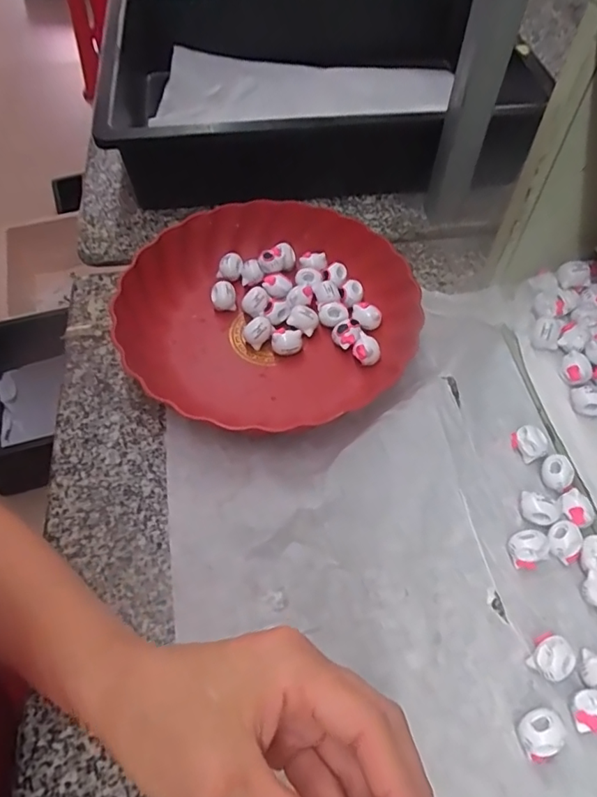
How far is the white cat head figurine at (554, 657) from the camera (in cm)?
31.6
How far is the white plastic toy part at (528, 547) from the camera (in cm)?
35.2
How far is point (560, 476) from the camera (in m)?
0.373
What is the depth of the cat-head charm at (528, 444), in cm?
39.7
